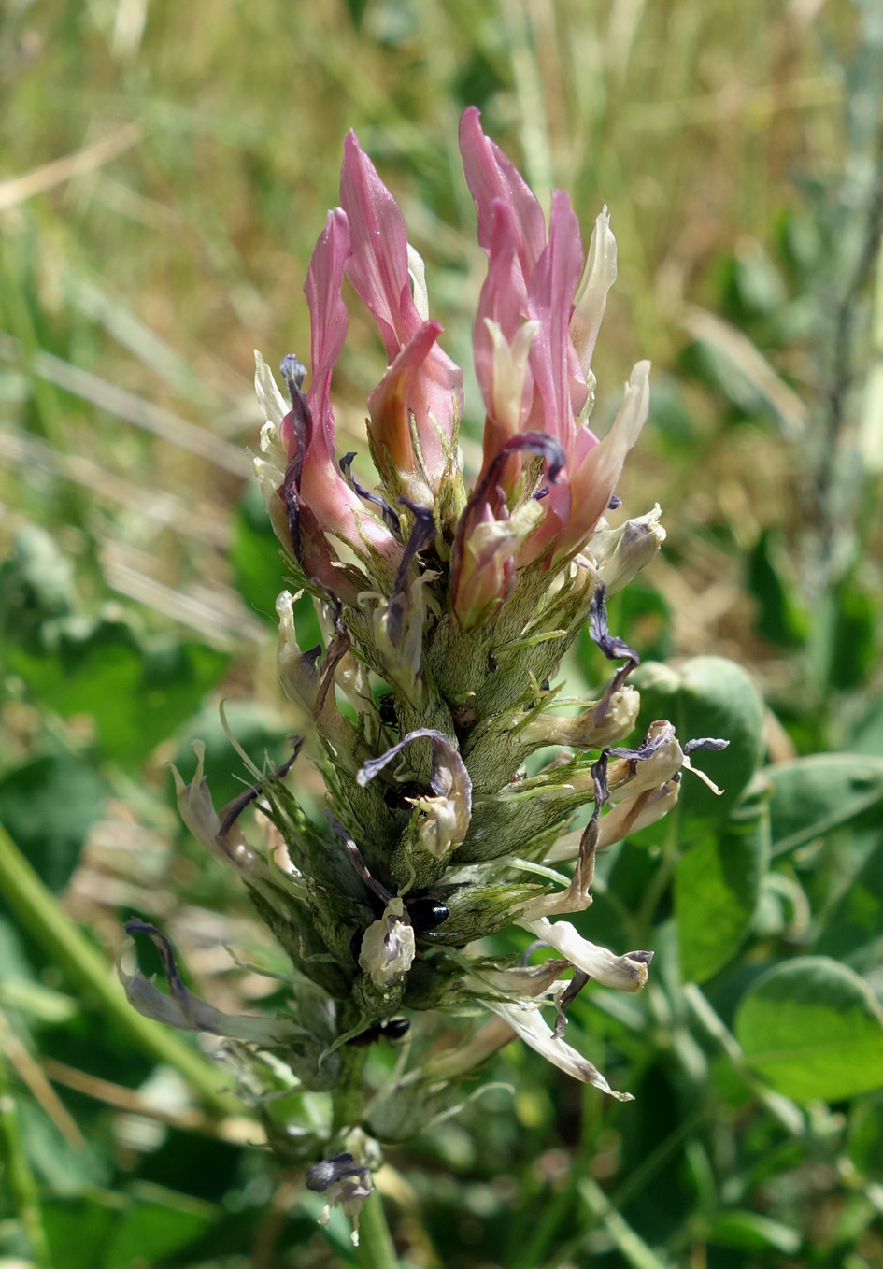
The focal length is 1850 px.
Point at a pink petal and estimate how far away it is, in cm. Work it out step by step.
Position in the image: (556, 320)
Endpoints: (559, 191), (566, 454)
Apparent size = √((566 - 559)² + (454 - 191)²) = 263 px
Real size ≈ 2.0 cm
Depth = focal length × real size / apparent size = 1850 × 2.0 / 263 = 14.1 cm
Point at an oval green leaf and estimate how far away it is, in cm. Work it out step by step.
Position in the image: (720, 891)
Endpoints: (689, 981), (752, 798)
Apparent size = √((752 - 689)² + (981 - 798)²) = 194 px
Real size ≈ 1.9 cm
Depth = focal length × real size / apparent size = 1850 × 1.9 / 194 = 18.1 cm
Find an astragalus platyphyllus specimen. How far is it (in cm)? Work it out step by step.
Position in the image: (440, 665)
Endpoints: (357, 1198), (478, 117)
Apparent size = √((478 - 357)² + (1198 - 117)²) = 1088 px
Real size ≈ 8.7 cm
Depth = focal length × real size / apparent size = 1850 × 8.7 / 1088 = 14.8 cm
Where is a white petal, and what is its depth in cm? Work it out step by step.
Position in the image: (594, 290)
Endpoints: (582, 372), (605, 207)
Apparent size = √((605 - 582)² + (372 - 207)²) = 167 px
Real size ≈ 1.3 cm
Depth = focal length × real size / apparent size = 1850 × 1.3 / 167 = 14.4 cm
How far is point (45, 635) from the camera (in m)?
0.243
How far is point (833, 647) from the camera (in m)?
0.264
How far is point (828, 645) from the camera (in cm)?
26.5
